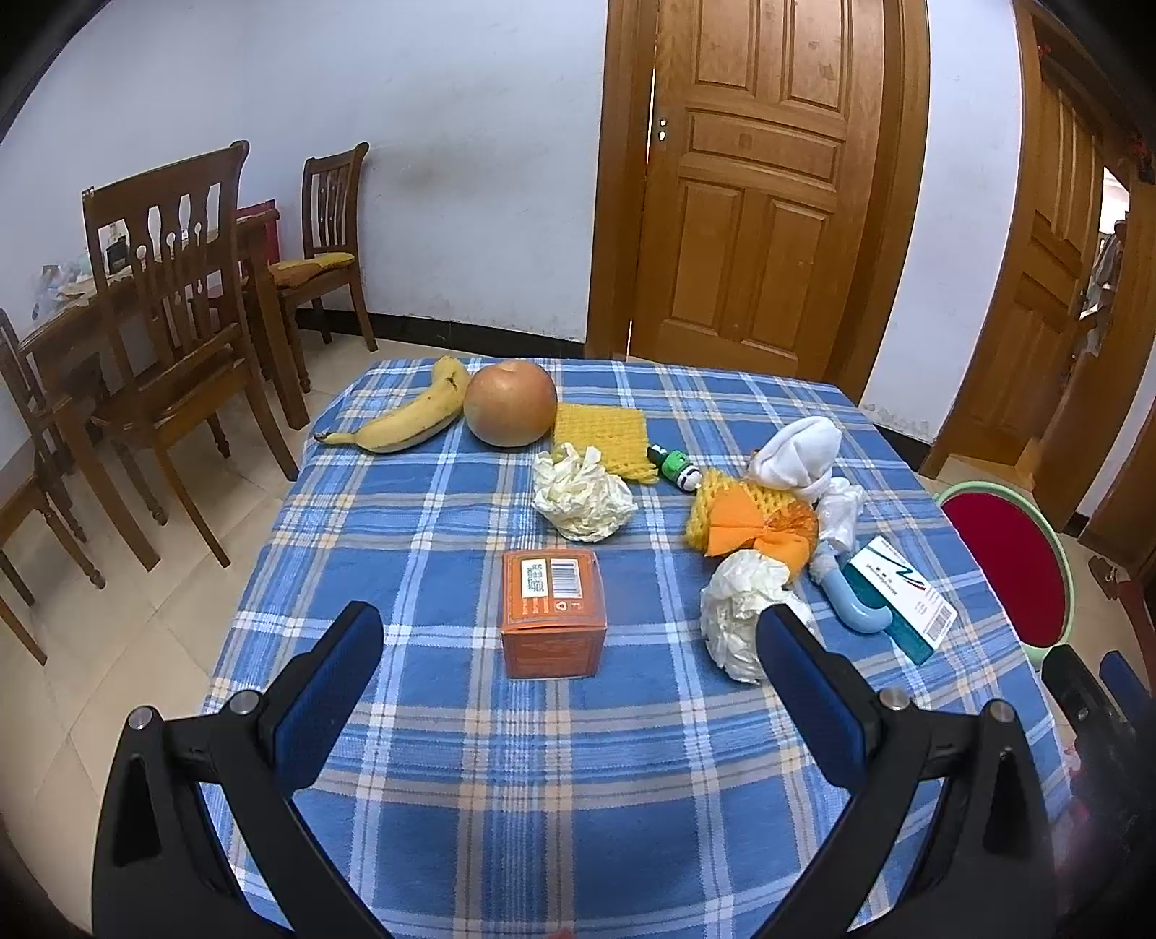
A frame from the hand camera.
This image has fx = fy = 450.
After a horizontal flip of the picture, which one should I tell a viewer is the rightmost, the banana at x=427, y=415 or the small green bottle at x=672, y=464?
a: the small green bottle b: the banana
b

With a barrier placed midway between the banana at x=427, y=415 and the small green bottle at x=672, y=464, which side of it in the image, right or left, would the arm reach to grab the banana at x=427, y=415?
a: right b: left
b

If you stood in front of the camera, facing it, which way, right or left, would you turn your head to look straight at the white cloth at x=796, y=461?
a: left b: right
a

